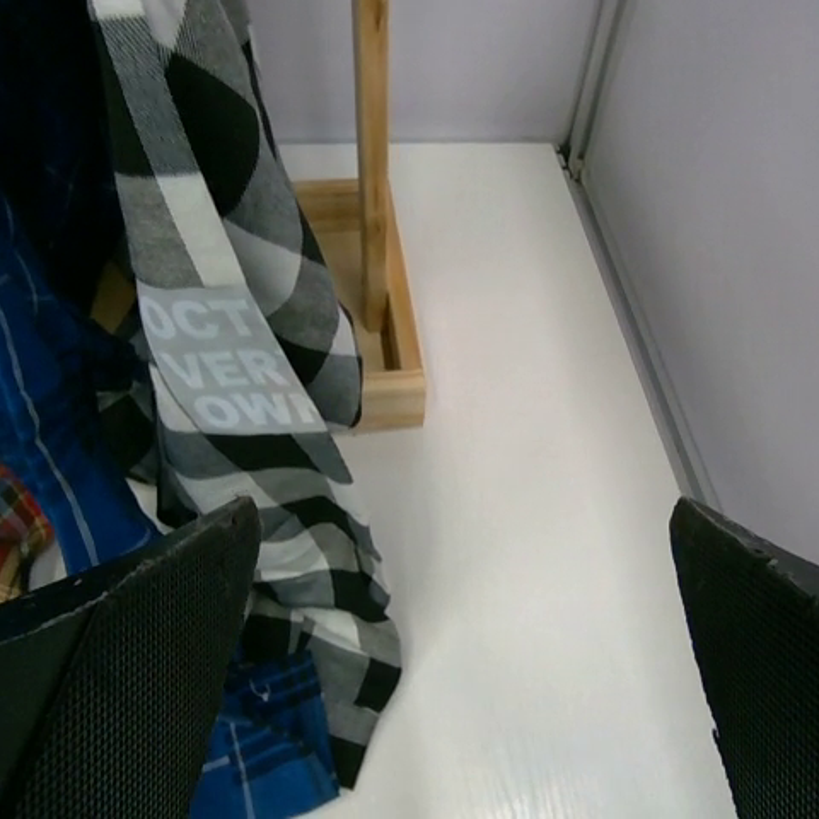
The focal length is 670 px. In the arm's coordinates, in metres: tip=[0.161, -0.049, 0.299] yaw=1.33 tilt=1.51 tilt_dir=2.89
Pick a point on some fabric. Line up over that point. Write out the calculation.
Fabric: pixel (241, 328)
Where the gripper would land: (420, 751)
Gap right in the image ~ -0.069 m
Gap up in the image ~ 0.077 m
Image right, in the arm's axes = (cos(yaw), sin(yaw)) = (cos(1.33), sin(1.33)) = (0.238, 0.971)
Image up, in the arm's axes = (-sin(yaw), cos(yaw)) = (-0.971, 0.238)
Move = gap right * image right + gap up * image up = -0.069 * (0.238, 0.971) + 0.077 * (-0.971, 0.238) = (-0.091, -0.049) m
Goal = tip + move = (0.161, -0.049) + (-0.091, -0.049) = (0.070, -0.098) m
Length of the move = sqrt((-0.091)**2 + (-0.049)**2) = 0.103 m
Lined up before the move (within 0.02 m)? 0.103 >= 0.02, so no
